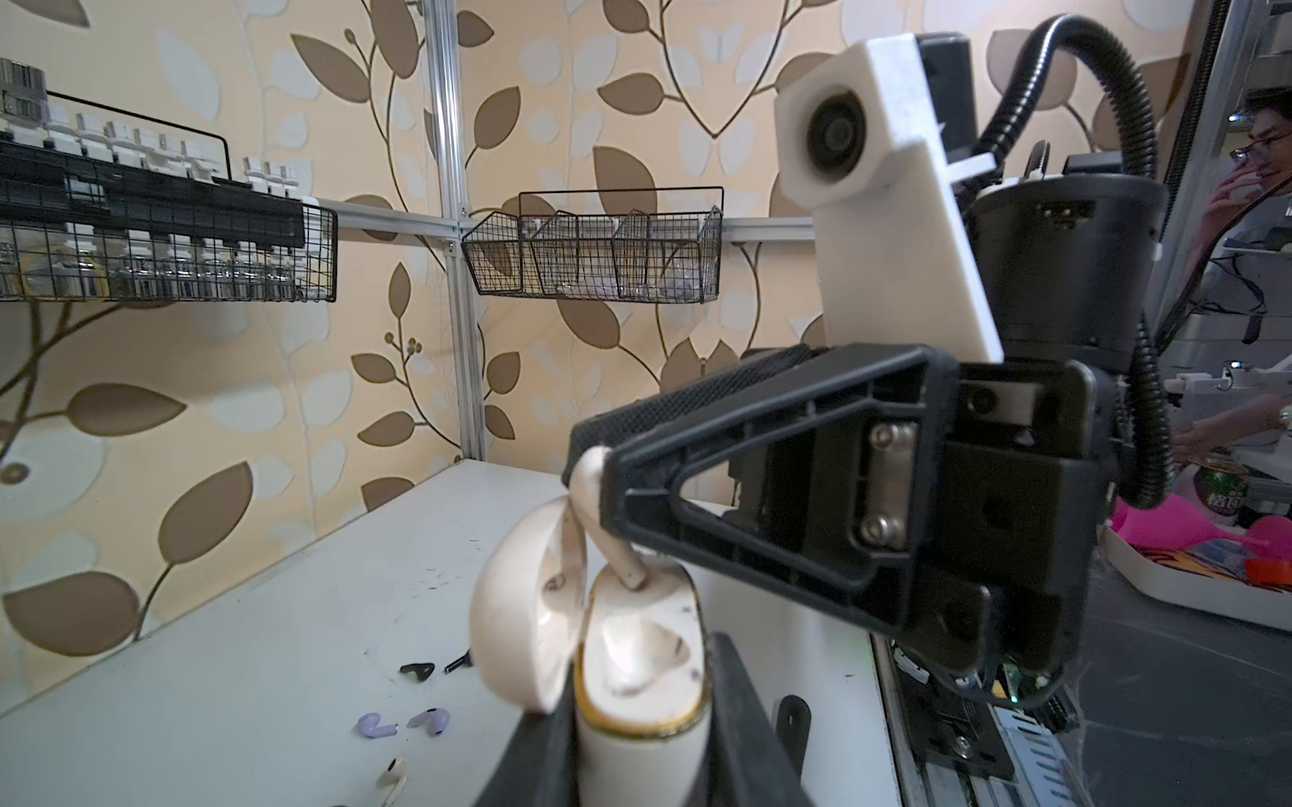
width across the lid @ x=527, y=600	2 centimeters.
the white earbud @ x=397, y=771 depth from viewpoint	34 centimeters.
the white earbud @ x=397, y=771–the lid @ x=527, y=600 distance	39 centimeters.
